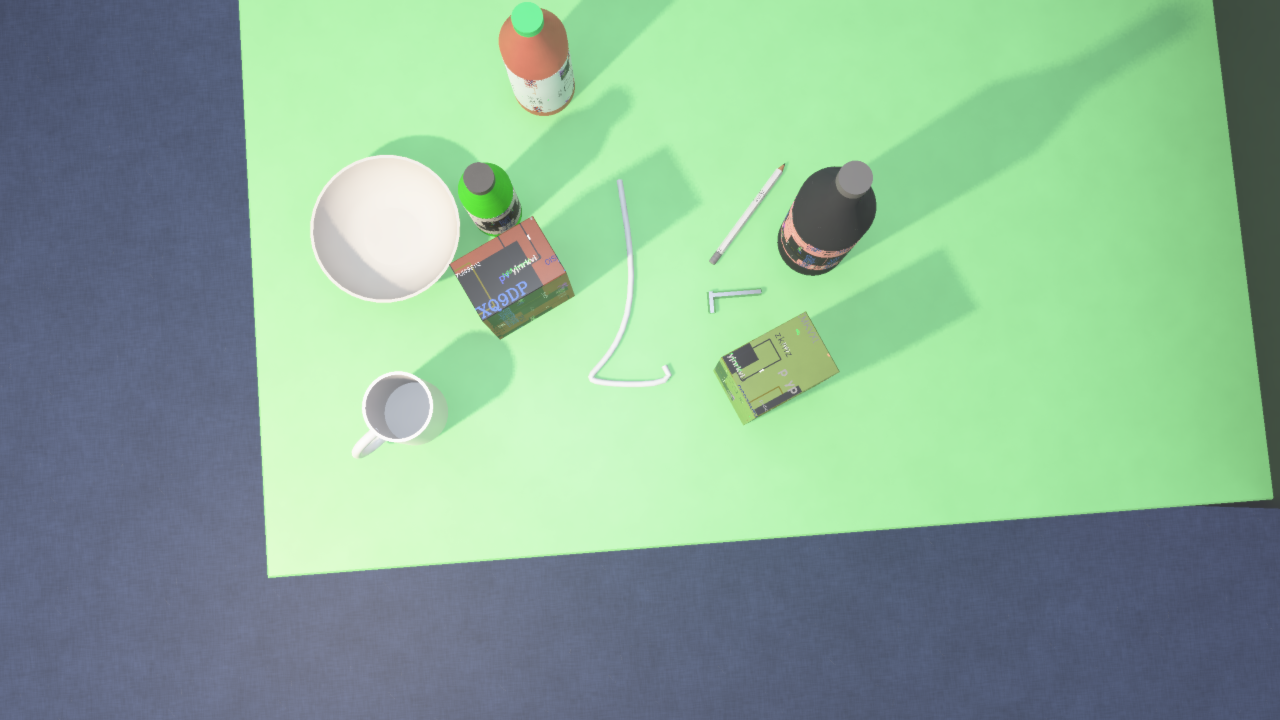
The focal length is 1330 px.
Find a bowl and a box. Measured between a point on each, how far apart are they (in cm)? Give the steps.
Bowl: pixel (385, 228), depth ≈ 144.9 cm
Box: pixel (775, 368), depth ≈ 128.4 cm
Offset across the image ≈ 43.5 cm
Depth offset = 144.9 − 128.4 = 16.5 cm
Total distance = √(offset across the image² + depth offset²) = √(43.5² + 16.5²) = 46.5 cm
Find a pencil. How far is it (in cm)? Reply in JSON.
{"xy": [746, 215], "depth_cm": 144.6}
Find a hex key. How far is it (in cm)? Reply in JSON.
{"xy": [729, 294], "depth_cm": 143.8}
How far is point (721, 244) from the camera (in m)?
1.445
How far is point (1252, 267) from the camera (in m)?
1.429
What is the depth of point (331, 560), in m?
1.419
